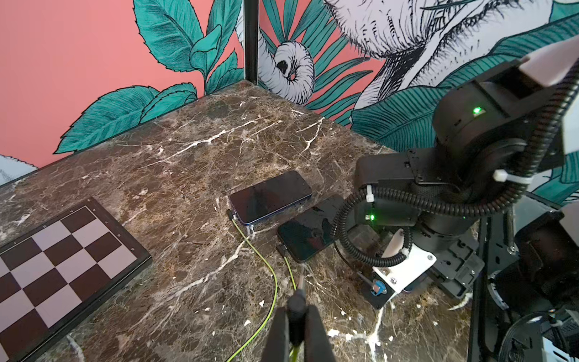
Which one is deeper in the image, the spot at pixel <393, 126> or the spot at pixel <311, 350>?
The spot at pixel <393, 126>.
Give me the depth of the spot at pixel <569, 356>. I need it in cm.
31.6 centimeters.
How far does the spot at pixel <484, 261> sit from the spot at pixel <393, 126>? I need it in cm.
36.4 centimeters.
Pick the nearer of the spot at pixel <386, 113> and the spot at pixel <20, 24>.
The spot at pixel <20, 24>.
Tell me the distance from the viewpoint to the spot at pixel <574, 316>. I need it in cm.
34.5 centimeters.
Tell me the distance from the viewpoint to the spot at pixel <484, 261>. I need it in cm.
40.1 centimeters.
What is the true 3D distance from the spot at pixel <311, 350> to the spot at pixel <20, 24>? I need it in cm.
58.7 centimeters.
